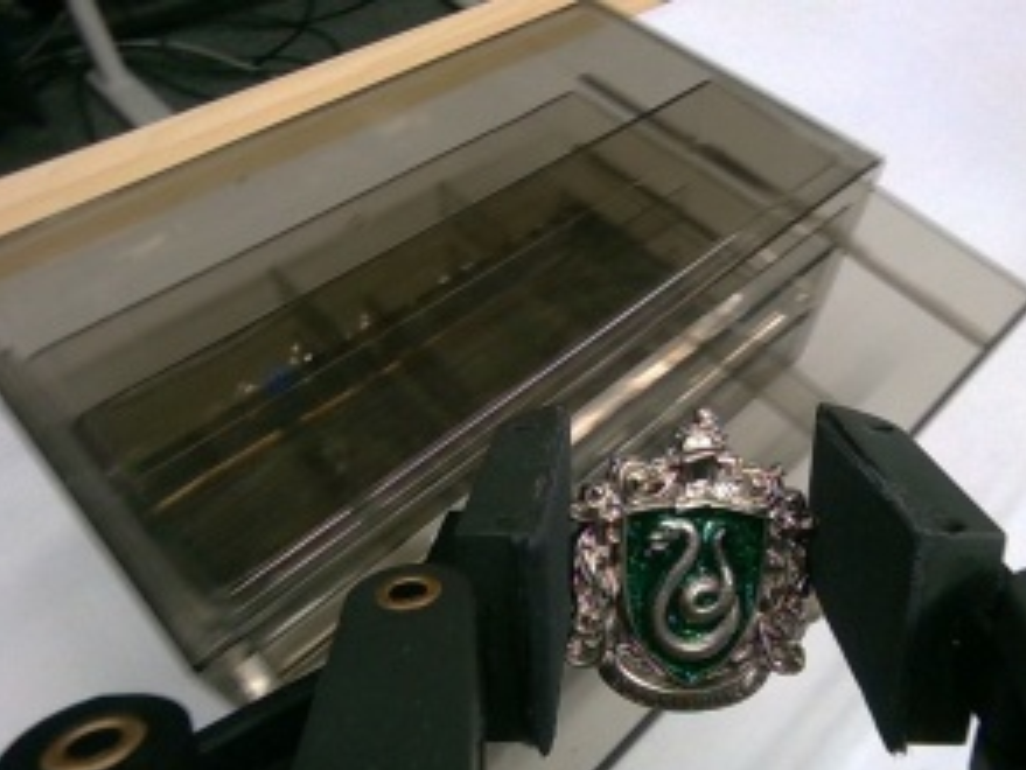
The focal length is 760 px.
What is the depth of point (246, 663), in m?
0.147
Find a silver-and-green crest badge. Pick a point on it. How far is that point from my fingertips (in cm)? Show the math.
Where the fingertips would meet: pixel (692, 471), depth ≈ 11.4 cm
Silver-and-green crest badge: pixel (695, 523), depth ≈ 8.6 cm
Forward = object depth − fingertip depth = 8.6 − 11.4 = -2.8 cm
Right of the fingertips ≈ -0.2 cm
Down from the fingertips ≈ 0.4 cm
Distance = √(forward² + right² + down²) = √((-2.8)² + (-0.2)² + 0.4²) = 2.8 cm
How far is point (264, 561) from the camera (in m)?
0.153
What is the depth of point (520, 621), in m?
0.074
